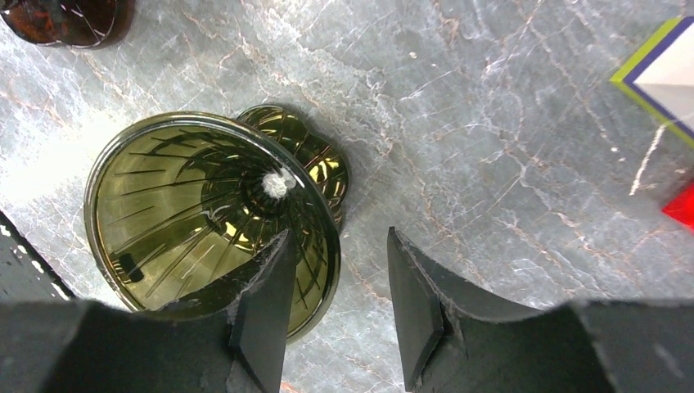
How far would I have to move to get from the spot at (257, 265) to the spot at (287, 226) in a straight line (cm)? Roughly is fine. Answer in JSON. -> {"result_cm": 10}
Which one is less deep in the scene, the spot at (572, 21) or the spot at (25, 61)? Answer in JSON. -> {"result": "spot at (572, 21)"}
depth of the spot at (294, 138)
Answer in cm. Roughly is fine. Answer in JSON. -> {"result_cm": 19}
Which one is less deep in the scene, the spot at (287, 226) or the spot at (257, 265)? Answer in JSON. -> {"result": "spot at (257, 265)"}
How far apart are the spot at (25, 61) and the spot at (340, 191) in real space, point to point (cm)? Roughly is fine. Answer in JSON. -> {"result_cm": 21}
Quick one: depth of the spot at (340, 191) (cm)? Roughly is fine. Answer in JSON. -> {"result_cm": 20}
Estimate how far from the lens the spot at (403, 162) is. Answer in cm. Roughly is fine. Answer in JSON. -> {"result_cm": 20}
